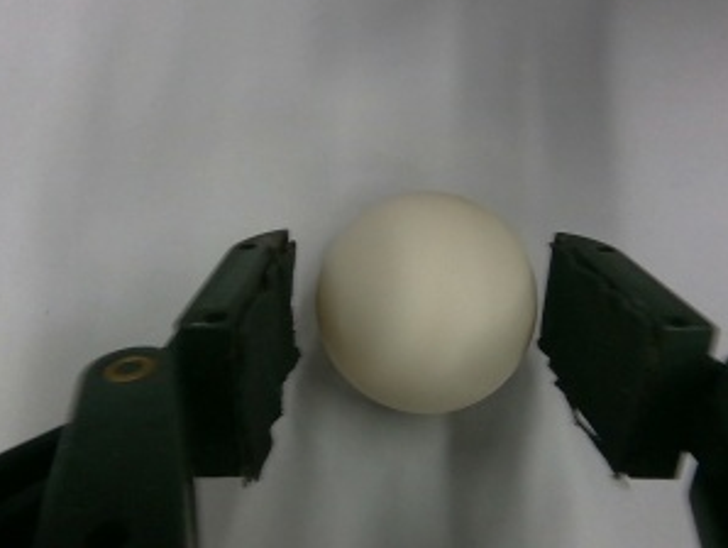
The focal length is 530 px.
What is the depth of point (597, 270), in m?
0.081
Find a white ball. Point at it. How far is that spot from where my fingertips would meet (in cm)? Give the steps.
Where the fingertips would meet: pixel (419, 285), depth ≈ 11.2 cm
White ball: pixel (426, 285), depth ≈ 8.5 cm
Forward = object depth - fingertip depth = 8.5 - 11.2 = -2.7 cm
Right of the fingertips ≈ -0.2 cm
Down from the fingertips ≈ -0.2 cm
Total distance = √(forward² + right² + down²) = √((-2.7)² + (-0.2)² + (-0.2)²) = 2.7 cm
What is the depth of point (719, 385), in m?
0.064
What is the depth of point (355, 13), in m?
0.142
